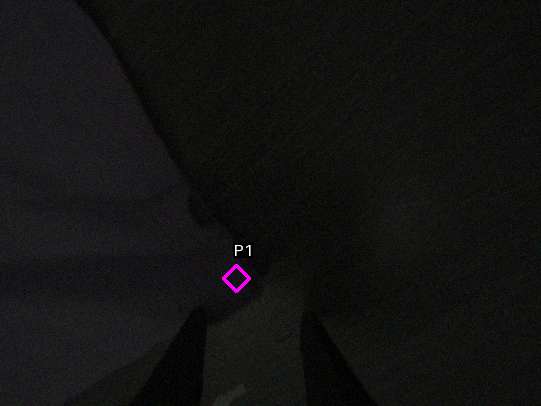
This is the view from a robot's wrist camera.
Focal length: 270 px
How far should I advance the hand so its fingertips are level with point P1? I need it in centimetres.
1.1 centimetres
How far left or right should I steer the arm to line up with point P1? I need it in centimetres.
0.6 centimetres left
